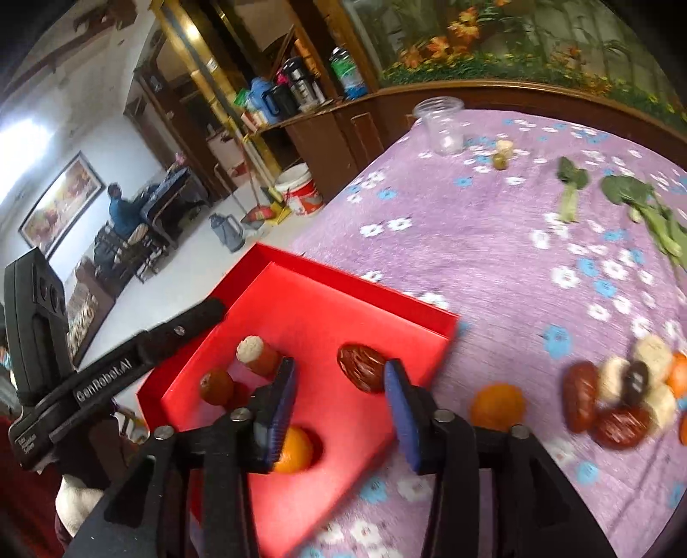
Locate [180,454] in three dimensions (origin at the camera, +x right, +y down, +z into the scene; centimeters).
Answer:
(-4.9, 4.9, 6.0)

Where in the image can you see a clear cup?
(442,125)

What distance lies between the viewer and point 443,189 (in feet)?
0.985

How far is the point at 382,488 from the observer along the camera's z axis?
137 millimetres

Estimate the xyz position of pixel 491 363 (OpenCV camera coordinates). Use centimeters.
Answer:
(10.8, 4.8, 16.0)

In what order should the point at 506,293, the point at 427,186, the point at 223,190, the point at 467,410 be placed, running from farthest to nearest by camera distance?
the point at 223,190
the point at 427,186
the point at 506,293
the point at 467,410

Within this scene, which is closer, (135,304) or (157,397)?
(157,397)

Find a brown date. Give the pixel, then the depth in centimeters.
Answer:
(361,372), 17.0 centimeters

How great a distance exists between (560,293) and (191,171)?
12.970ft

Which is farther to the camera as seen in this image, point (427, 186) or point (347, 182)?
point (347, 182)

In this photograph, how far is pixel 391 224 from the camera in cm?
29.5

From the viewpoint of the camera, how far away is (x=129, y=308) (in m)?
2.517

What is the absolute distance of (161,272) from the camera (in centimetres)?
264.3

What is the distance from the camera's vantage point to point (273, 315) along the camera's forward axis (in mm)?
259

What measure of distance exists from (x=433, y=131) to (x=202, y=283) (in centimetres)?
208.8

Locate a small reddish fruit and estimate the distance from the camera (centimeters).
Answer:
(217,386), 20.2 centimeters

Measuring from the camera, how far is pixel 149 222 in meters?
2.561

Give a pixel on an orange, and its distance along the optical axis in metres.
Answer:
[296,451], 0.146 metres

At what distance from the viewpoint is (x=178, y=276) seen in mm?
2317

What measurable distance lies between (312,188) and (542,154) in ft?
5.471

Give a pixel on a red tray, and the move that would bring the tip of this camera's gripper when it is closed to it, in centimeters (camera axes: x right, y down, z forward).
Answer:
[326, 275], offset (-1.2, -5.5, 10.9)

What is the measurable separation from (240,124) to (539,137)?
196.2 cm
